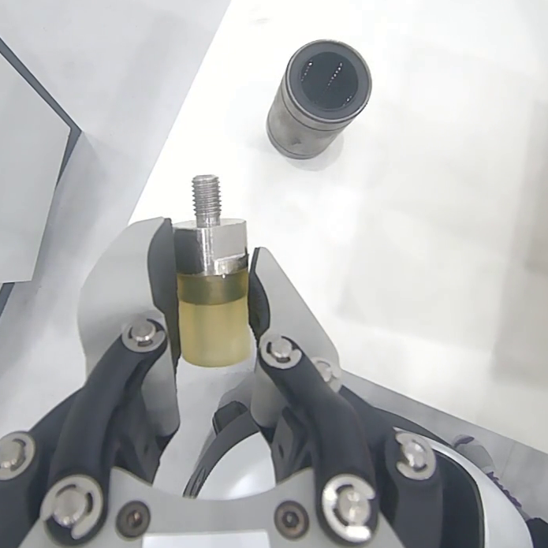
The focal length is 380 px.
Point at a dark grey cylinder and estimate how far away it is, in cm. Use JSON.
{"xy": [323, 90], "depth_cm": 21.8}
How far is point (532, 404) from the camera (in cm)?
28.1
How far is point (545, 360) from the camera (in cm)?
28.4
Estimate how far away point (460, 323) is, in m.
0.28
